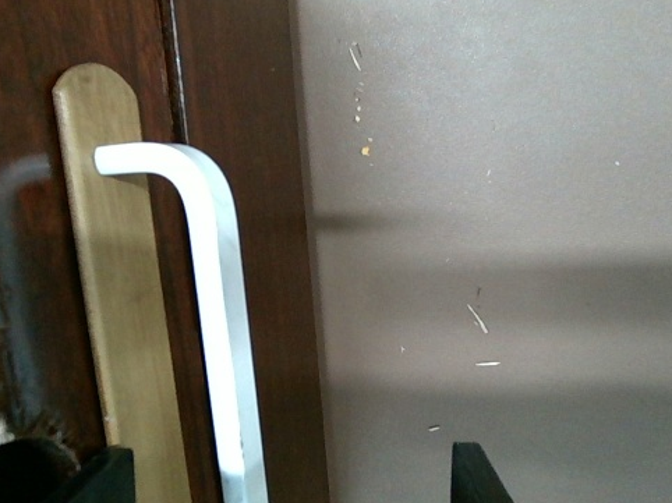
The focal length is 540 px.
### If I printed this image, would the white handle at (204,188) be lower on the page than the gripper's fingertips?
No.

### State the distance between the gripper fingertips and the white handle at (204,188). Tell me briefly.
Roughly 0.087 meters.

